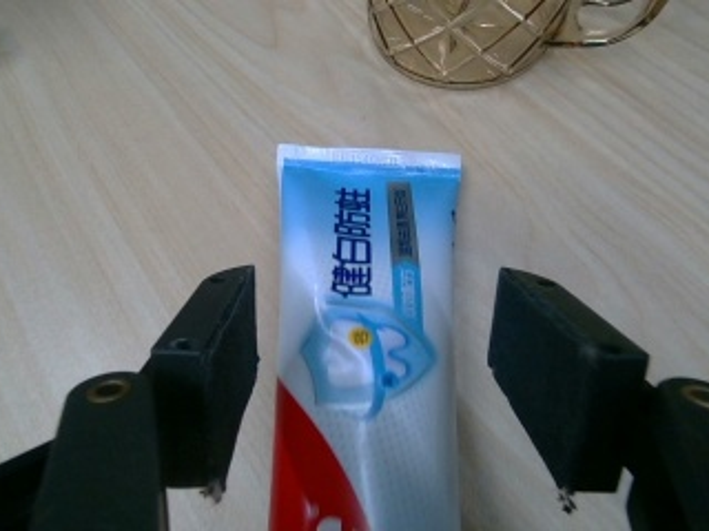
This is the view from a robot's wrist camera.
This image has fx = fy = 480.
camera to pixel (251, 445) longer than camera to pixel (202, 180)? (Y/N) N
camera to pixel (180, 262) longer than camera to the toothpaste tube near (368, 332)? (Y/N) Y
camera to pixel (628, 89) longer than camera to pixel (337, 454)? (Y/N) Y
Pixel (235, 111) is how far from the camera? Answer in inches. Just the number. 7.0
